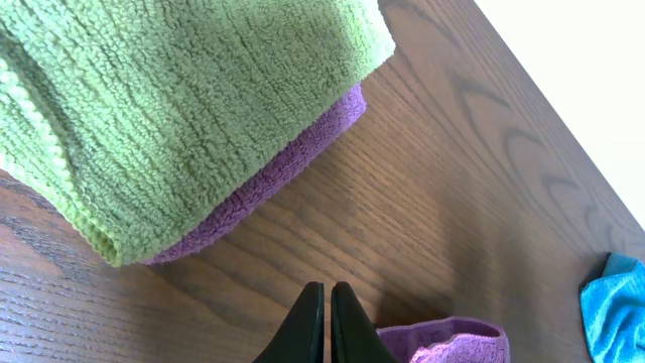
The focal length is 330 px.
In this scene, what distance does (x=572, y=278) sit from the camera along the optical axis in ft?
1.418

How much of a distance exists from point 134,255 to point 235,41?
0.078 m

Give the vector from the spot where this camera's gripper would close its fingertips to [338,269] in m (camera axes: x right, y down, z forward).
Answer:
(0.009, 0.024, 0.122)

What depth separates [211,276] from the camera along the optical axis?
17.1cm

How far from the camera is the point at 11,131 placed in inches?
3.03

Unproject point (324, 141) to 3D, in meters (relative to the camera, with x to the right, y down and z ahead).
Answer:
(-0.001, -0.021, 0.168)

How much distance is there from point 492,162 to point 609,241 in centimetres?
35.9

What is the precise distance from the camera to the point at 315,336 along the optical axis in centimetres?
6.9

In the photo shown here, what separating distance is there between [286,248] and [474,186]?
205 millimetres

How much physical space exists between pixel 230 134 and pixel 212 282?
0.095 m

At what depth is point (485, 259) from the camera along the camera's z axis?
316 millimetres

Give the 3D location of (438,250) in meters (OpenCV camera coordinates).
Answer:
(0.097, 0.058, 0.278)

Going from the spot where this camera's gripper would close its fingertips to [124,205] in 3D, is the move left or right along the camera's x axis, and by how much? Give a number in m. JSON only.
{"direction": "left", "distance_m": 0.054}

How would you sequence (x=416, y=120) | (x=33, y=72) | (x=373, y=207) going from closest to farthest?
(x=33, y=72), (x=373, y=207), (x=416, y=120)

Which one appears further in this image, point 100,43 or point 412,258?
point 412,258

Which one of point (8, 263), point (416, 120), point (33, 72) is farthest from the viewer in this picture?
point (416, 120)

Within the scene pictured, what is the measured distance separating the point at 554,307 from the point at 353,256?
33.0 cm

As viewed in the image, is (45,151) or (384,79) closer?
(45,151)

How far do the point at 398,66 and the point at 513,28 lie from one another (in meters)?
0.195

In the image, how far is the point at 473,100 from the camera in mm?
321

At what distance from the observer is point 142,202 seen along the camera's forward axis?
94 millimetres

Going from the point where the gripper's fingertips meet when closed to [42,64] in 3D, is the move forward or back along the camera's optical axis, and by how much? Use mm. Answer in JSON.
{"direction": "back", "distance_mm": 17}

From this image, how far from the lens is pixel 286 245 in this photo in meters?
0.197

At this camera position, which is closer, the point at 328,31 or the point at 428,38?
the point at 328,31

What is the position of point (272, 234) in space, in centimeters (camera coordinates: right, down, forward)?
(-3.1, 3.0, 19.2)

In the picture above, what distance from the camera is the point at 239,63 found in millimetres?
117

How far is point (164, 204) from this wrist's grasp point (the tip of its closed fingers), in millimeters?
55
